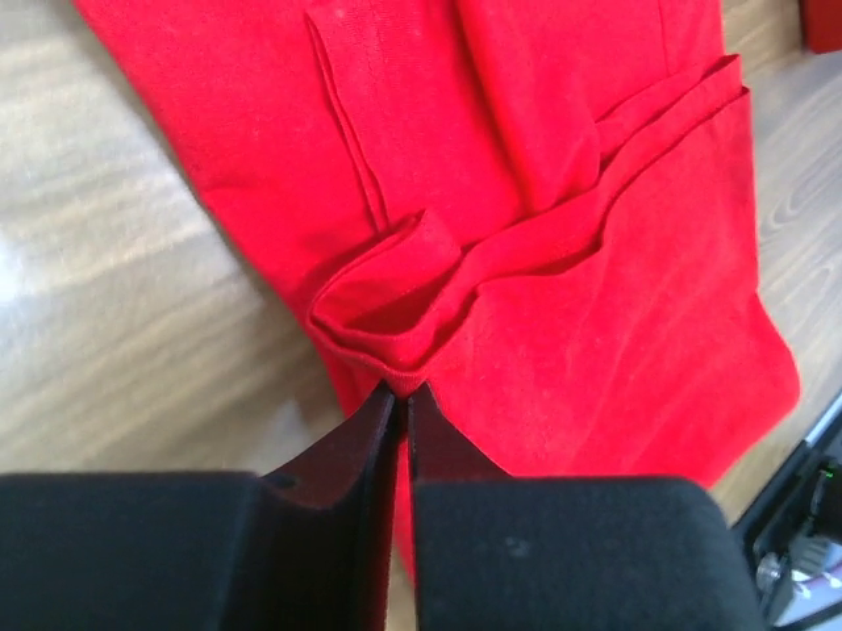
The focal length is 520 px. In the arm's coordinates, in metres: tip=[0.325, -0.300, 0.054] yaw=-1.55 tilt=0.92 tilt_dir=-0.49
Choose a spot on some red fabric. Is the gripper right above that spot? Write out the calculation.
Red fabric: pixel (492, 196)
Where the gripper would land: (368, 373)
Error right in the image ~ 0.053 m
Error up in the image ~ 0.060 m
Image right, in the arm's axes = (cos(yaw), sin(yaw)) = (cos(-1.55), sin(-1.55)) = (0.021, -1.000)
Image up, in the arm's axes = (-sin(yaw), cos(yaw)) = (1.000, 0.021)
Move = error right * image right + error up * image up = 0.053 * (0.021, -1.000) + 0.060 * (1.000, 0.021) = (0.061, -0.052) m
New position = tip + move = (0.325, -0.300) + (0.061, -0.052) = (0.386, -0.352) m
Distance to move = sqrt(0.061**2 + (-0.052)**2) = 0.080 m
Lined up (within 0.02 m)? 0.080 >= 0.02, so no
